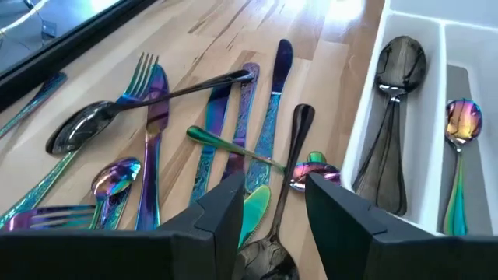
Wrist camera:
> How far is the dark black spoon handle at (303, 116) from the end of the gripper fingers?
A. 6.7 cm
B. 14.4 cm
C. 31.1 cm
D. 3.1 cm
B
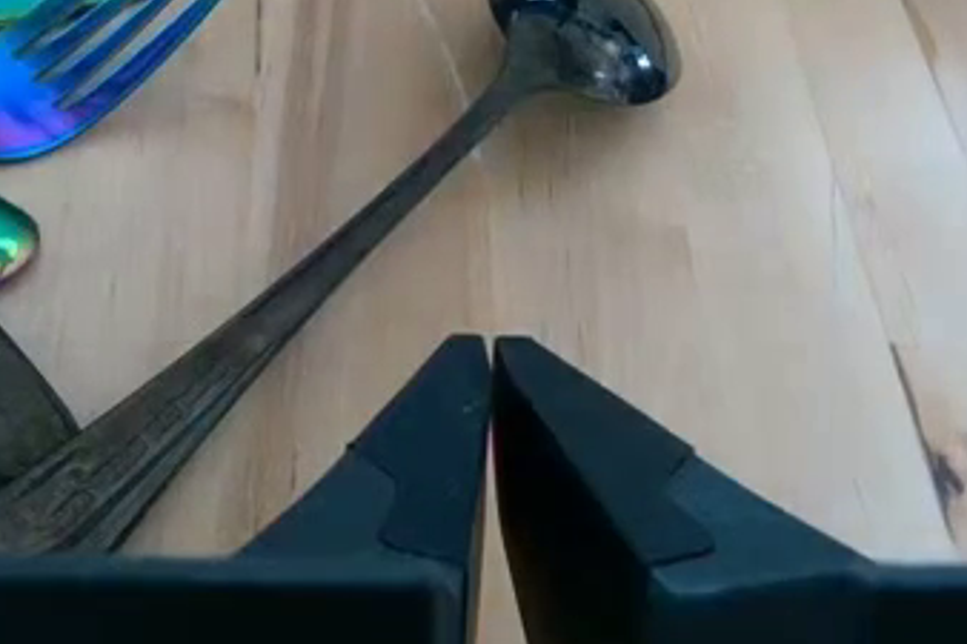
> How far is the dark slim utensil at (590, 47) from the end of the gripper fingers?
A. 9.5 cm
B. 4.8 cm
A
